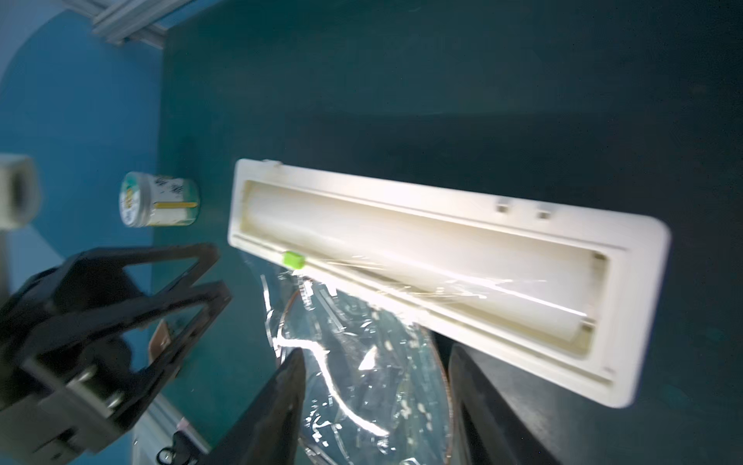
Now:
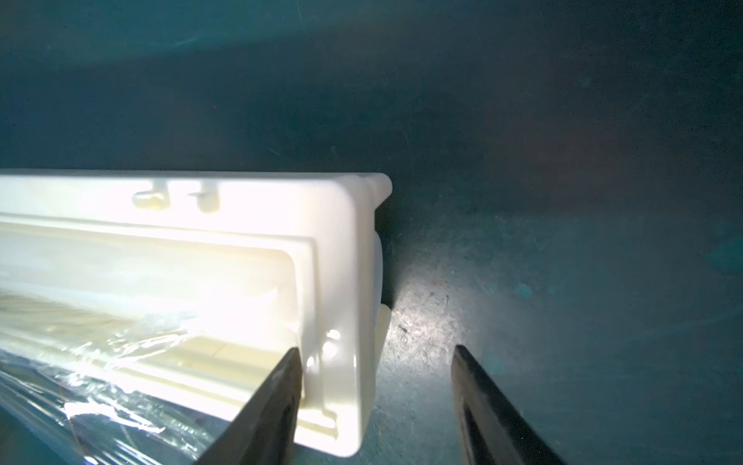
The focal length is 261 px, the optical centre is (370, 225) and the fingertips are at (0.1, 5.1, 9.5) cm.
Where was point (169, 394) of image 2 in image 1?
[449, 330]
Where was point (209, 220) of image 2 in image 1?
[543, 226]
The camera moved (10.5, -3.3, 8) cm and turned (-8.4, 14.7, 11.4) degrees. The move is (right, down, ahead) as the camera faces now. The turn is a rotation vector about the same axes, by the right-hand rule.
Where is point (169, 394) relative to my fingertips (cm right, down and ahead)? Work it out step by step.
Same point in image 1: (449, 330)
Lens distortion: small
With the camera's turn undone = (449, 330) rotated by (8.4, -14.7, -11.4) degrees = (392, 274)
Disparity in x = 392 - 169 = 223 px
Pixels from centre = 392 - 370 = 22 px
Depth = (focal length * move right - pixels from centre * move ahead) / disparity = (261 * 10.5 - 22 * 8) / 223 = (2740.5 - 176) / 223 = 2564.5 / 223 = 11.5 cm
Right of the camera ~ -8.9 cm
Down from the camera ~ 7.0 cm
Offset = (right, down, depth) - fingertips = (-8.9, 7.0, 11.5) - (0.1, 5.1, 9.5) = (-9.0, 1.9, 2.0) cm
Between the fingers? no
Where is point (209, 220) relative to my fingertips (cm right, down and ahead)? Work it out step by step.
Same point in image 1: (543, 226)
Lens distortion: small
With the camera's turn undone = (543, 226) rotated by (8.4, -14.7, -11.4) degrees = (455, 165)
Disparity in x = 455 - 209 = 246 px
Pixels from centre = 455 - 370 = 85 px
Depth = (focal length * move right - pixels from centre * move ahead) / disparity = (261 * 10.5 - 85 * 8) / 246 = (2740.5 - 680) / 246 = 2060.5 / 246 = 8.4 cm
Right of the camera = (x - centre x) * depth / focal length = (209 - 370) * 8.4 / 261 = -5.2 cm
Down from the camera = (y - centre y) * depth / focal length = (220 - 225) * 8.4 / 261 = -0.2 cm
Offset = (right, down, depth) - fingertips = (-5.2, -0.2, 8.4) - (0.1, 5.1, 9.5) = (-5.3, -5.3, -1.1) cm
Between the fingers? no
